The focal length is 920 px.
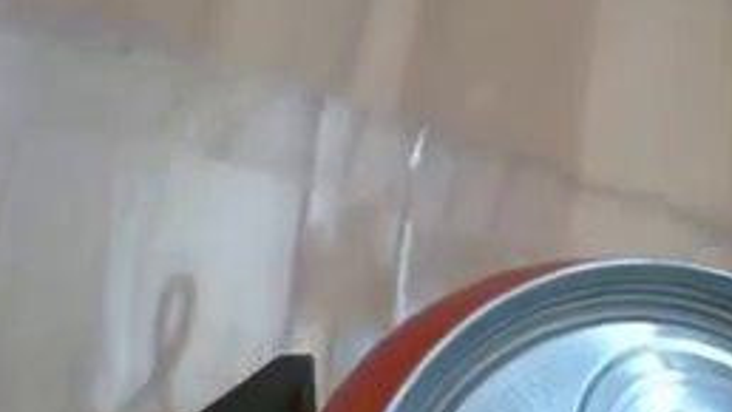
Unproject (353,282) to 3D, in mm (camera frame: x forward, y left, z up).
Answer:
(199, 2, -16)

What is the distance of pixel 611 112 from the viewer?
0.228m

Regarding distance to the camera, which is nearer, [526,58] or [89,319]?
[89,319]

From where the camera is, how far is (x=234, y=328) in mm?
190

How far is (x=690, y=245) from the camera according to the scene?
22.2 centimetres

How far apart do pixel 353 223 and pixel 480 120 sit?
4.1cm

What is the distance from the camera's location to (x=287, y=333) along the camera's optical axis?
19.2 cm

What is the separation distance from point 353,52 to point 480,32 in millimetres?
33

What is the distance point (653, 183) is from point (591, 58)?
0.116ft

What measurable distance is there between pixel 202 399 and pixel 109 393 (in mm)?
17

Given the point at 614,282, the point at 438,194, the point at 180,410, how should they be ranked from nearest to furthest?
the point at 614,282, the point at 180,410, the point at 438,194

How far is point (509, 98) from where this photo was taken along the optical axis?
222 millimetres

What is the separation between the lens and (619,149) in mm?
225

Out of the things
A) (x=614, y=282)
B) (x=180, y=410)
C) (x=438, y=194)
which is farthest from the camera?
(x=438, y=194)

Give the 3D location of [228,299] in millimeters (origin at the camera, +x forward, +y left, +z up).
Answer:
(192, 27, -19)

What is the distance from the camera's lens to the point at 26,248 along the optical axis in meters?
0.185

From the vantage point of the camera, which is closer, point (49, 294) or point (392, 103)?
point (49, 294)

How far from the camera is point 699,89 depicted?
0.237 m

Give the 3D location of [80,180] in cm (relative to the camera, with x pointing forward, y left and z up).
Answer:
(19.2, 5.5, 0.5)

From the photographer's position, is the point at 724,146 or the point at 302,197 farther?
the point at 724,146

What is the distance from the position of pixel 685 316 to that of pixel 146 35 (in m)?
0.150

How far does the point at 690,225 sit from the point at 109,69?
0.139m

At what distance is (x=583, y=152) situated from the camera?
0.730ft
